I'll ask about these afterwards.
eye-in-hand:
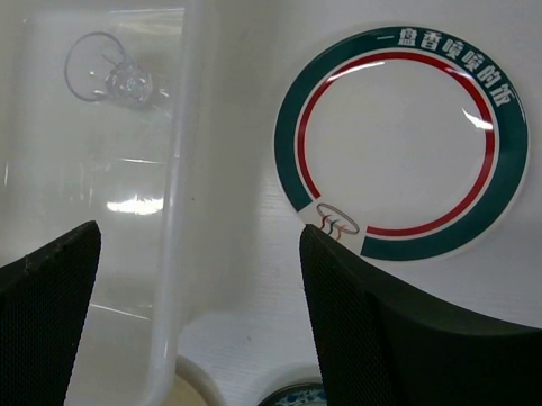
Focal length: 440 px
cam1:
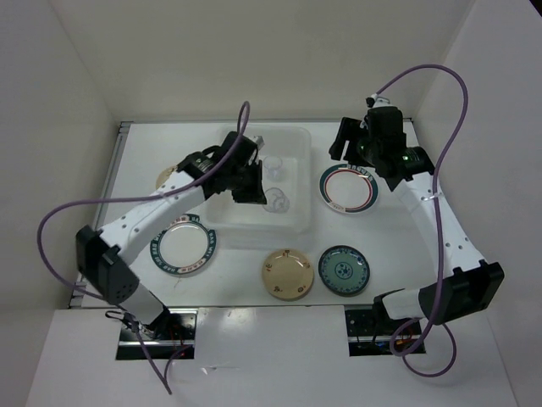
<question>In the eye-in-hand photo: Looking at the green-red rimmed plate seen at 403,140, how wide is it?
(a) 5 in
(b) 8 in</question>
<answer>(b) 8 in</answer>
